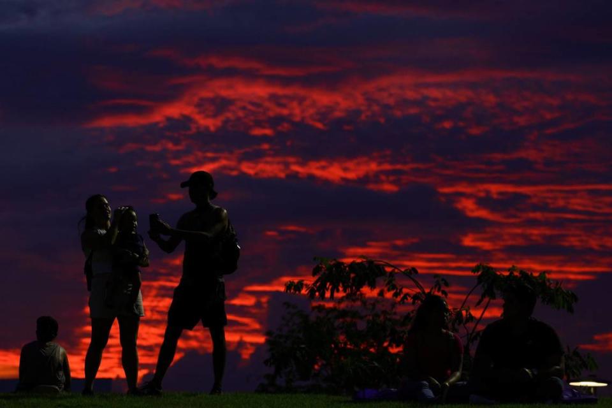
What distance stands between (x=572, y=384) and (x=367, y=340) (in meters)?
6.50

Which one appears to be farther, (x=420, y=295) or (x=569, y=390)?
(x=420, y=295)

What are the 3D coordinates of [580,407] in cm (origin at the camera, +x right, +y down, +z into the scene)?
(345, 256, 1220)

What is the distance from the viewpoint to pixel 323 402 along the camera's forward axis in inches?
538

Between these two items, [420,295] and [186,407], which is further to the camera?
[420,295]

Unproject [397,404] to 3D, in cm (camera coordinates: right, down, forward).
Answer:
(116, 255, 1232)

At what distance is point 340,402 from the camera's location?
44.2ft

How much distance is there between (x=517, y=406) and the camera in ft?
38.6

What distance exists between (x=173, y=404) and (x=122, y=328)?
154 cm

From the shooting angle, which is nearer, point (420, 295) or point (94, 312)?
point (94, 312)

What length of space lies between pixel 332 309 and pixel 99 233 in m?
9.26

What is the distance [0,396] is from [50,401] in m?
1.46

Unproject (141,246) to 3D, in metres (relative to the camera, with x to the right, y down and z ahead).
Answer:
(-2.31, 0.60, 13.66)

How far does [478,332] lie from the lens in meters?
19.7

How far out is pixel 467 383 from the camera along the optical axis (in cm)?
1252

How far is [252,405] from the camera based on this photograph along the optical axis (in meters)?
12.6

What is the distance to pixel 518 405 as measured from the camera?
12.0 m

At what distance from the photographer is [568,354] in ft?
63.7

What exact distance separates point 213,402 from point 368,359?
7.67 m

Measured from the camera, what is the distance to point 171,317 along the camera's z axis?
44.7 feet

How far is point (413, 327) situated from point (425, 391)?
2.83 feet
